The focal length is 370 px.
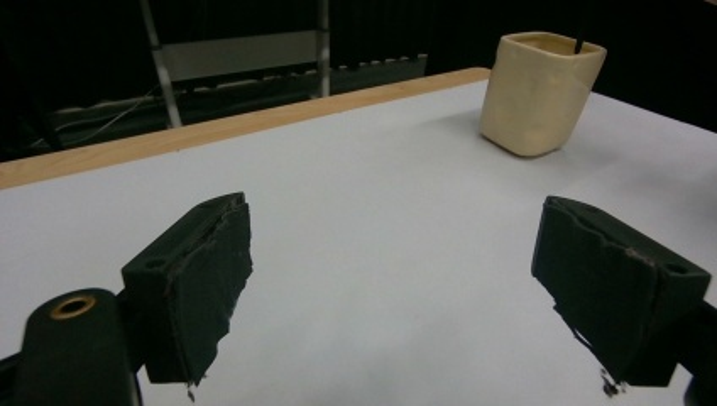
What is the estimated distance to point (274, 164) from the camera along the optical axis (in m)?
0.36

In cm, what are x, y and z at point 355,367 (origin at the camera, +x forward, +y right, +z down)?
(20.3, -0.2, 9.1)

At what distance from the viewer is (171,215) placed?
0.30m

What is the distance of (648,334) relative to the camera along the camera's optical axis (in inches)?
2.57

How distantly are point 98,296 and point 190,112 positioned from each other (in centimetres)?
198.7

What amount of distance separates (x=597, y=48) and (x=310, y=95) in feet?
6.03

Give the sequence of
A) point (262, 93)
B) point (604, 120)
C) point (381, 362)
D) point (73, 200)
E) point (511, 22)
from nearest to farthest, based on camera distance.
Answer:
point (381, 362) → point (73, 200) → point (604, 120) → point (511, 22) → point (262, 93)

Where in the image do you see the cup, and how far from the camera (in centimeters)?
[541,93], 35.3 centimeters

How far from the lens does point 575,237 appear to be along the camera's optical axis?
0.08 m

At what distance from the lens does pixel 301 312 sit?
23.0 centimetres

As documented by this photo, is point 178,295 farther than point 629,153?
No

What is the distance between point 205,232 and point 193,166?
1.009 feet

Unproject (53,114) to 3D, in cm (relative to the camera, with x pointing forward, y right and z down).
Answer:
(174.4, -146.4, -42.7)

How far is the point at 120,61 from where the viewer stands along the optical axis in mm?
1787

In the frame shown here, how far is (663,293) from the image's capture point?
62mm

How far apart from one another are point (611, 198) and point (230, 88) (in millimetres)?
2096

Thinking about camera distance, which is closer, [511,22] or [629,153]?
[629,153]

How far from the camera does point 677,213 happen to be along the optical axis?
33.5 cm
